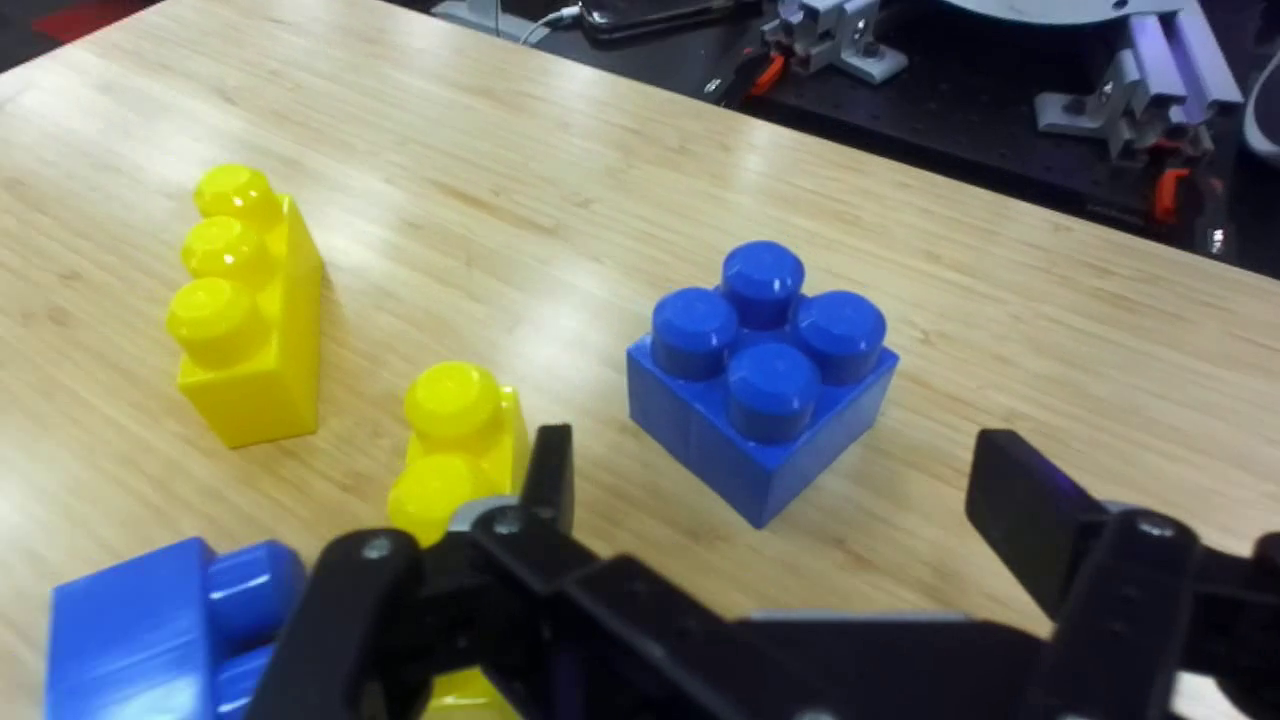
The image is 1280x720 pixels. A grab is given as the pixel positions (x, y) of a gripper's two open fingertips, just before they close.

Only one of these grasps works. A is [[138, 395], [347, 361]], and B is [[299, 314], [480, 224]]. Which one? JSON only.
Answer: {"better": "A", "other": "finger_hits_object"}

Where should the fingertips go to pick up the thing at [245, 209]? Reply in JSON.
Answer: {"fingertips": [[158, 350], [363, 256]]}

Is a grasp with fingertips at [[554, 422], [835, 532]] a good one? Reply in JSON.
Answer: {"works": false, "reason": "slips"}

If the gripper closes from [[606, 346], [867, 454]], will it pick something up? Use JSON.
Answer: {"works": true}

